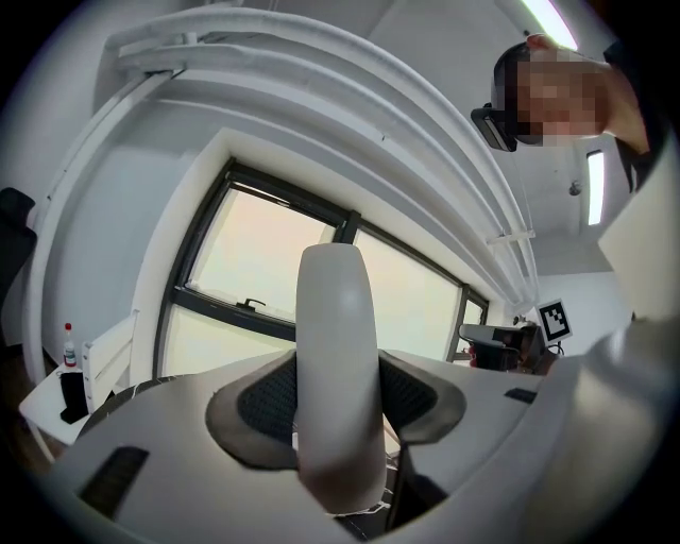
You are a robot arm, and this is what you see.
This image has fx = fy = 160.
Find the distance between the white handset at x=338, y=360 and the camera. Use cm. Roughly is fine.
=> The white handset at x=338, y=360 sits about 8cm away.
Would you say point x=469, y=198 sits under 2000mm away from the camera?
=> Yep
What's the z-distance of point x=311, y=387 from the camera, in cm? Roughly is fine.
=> Estimated at 8cm.
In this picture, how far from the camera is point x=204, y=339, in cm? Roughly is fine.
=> About 76cm.
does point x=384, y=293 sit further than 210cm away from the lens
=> Nope
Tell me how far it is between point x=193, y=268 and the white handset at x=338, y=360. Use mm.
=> Best guess: 1112mm.
